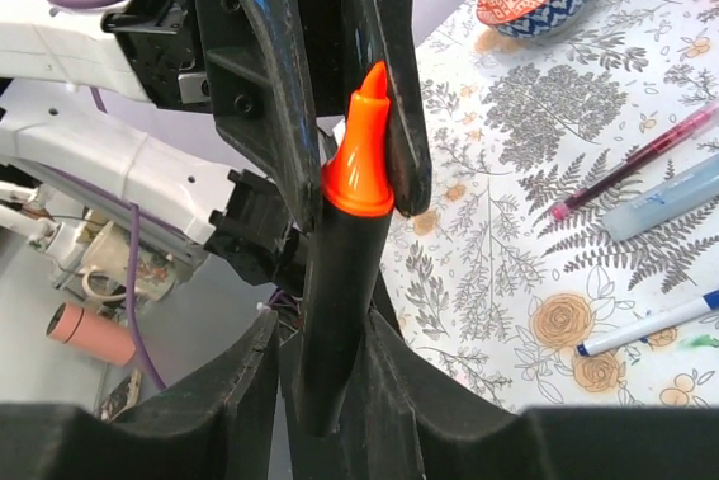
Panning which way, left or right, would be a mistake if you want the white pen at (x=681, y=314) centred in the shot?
Left.
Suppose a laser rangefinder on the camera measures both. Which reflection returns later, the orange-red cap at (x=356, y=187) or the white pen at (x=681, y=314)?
The white pen.
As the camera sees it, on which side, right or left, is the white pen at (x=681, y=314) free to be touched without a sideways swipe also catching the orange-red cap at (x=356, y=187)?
Right.
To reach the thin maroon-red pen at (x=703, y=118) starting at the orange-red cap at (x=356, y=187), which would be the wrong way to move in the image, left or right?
Left.
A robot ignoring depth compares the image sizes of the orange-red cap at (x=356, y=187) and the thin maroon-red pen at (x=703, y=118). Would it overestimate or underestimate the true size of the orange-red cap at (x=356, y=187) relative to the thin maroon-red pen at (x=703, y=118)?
Overestimate.
